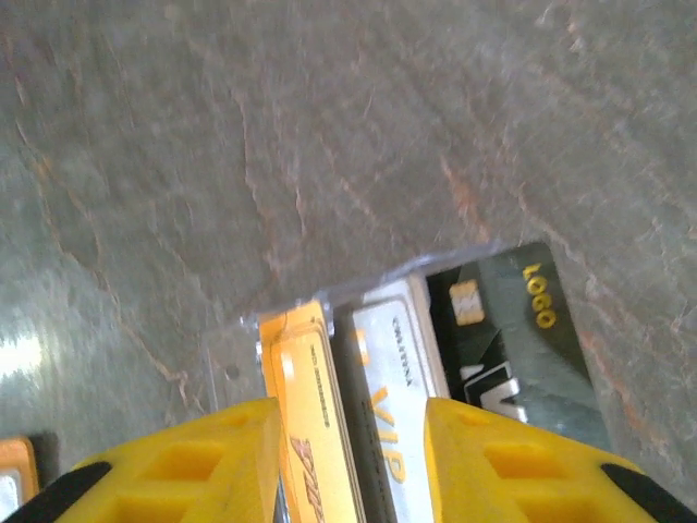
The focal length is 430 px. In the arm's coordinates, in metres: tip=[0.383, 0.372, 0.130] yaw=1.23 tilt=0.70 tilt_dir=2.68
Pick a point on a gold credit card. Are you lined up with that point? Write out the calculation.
Gold credit card: pixel (318, 471)
Spot straight below the gripper: (342, 403)
Error right in the picture ≈ -0.006 m
Error up in the picture ≈ -0.022 m
Picture right, in the arm's axes = (cos(yaw), sin(yaw)) = (cos(1.23), sin(1.23)) = (0.334, 0.942)
Picture up, in the arm's axes = (-sin(yaw), cos(yaw)) = (-0.942, 0.334)
Move = error right × picture right + error up × picture up = -0.006 × (0.334, 0.942) + (-0.022) × (-0.942, 0.334) = (0.019, -0.013) m
Goal = tip + move = (0.383, 0.372) + (0.019, -0.013) = (0.402, 0.359) m
Distance to move = √(0.019² + (-0.013)²) = 0.023 m
Lined up (within 0.02 m)? 0.023 ≥ 0.02, so no
